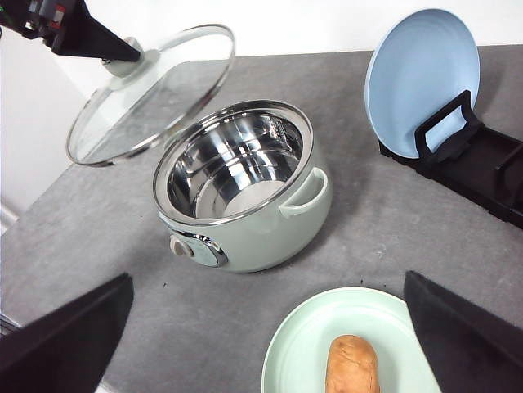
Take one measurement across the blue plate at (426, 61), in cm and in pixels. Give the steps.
True span ≈ 18.9 cm
Opposite edges: (371, 124), (470, 32)
Apparent span = √((470 - 371)² + (124 - 32)²) = 135 px
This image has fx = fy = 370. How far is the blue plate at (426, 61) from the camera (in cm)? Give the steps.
Distance = focal length × true span / apparent span = 370 × 18.9 / 135 = 51.8 cm
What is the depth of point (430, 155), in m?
0.530
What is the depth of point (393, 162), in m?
0.582
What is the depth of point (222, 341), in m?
0.482
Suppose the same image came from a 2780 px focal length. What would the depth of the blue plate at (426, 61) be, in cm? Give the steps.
Distance = focal length × true span / apparent span = 2780 × 18.9 / 135 = 389.2 cm
